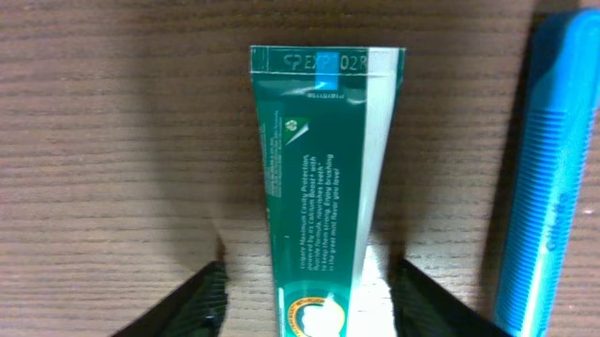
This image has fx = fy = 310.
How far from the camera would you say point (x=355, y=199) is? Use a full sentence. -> Seen from the camera, point (x=355, y=199) lies at a depth of 7.0 cm.
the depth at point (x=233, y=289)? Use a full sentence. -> Seen from the camera, point (x=233, y=289) lies at a depth of 8.1 cm.
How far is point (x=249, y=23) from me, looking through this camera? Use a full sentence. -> The z-distance from the camera to point (x=249, y=23) is 6.9 cm.
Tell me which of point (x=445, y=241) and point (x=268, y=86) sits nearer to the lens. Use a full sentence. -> Comparing point (x=445, y=241) with point (x=268, y=86), the nearer to the camera is point (x=268, y=86).
